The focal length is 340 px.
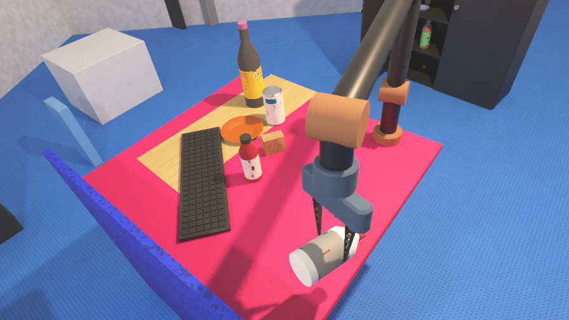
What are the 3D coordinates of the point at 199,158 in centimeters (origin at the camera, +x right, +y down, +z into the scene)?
(-26.3, -0.5, 104.1)

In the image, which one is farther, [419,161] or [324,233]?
[419,161]

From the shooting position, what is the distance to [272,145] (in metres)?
1.024

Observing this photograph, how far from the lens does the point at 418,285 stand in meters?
1.407

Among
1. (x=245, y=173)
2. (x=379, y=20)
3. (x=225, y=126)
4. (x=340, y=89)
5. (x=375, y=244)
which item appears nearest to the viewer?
(x=340, y=89)

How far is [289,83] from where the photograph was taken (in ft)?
4.404

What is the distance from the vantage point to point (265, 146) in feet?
3.349

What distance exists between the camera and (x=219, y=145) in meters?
1.083

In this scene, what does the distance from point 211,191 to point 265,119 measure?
36.7 cm

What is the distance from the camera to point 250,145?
2.920 ft

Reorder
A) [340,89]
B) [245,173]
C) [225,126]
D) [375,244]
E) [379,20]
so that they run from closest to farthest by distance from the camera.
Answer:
[340,89], [379,20], [375,244], [245,173], [225,126]

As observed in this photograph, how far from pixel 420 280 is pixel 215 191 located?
100.1 centimetres

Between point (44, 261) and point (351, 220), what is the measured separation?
1.781m

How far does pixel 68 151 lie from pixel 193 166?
173.6cm

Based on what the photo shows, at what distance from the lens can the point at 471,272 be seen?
1.426 meters

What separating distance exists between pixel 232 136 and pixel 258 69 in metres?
0.246

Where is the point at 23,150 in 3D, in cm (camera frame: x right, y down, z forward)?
(-181.2, -6.4, 232.7)

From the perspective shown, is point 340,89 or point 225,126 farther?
point 225,126

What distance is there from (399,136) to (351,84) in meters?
0.601

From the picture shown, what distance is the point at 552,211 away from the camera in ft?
5.262

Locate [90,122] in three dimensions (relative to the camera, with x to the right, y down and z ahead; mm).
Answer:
(-1450, -282, 2508)

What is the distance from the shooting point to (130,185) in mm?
1007

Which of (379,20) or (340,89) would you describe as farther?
(379,20)
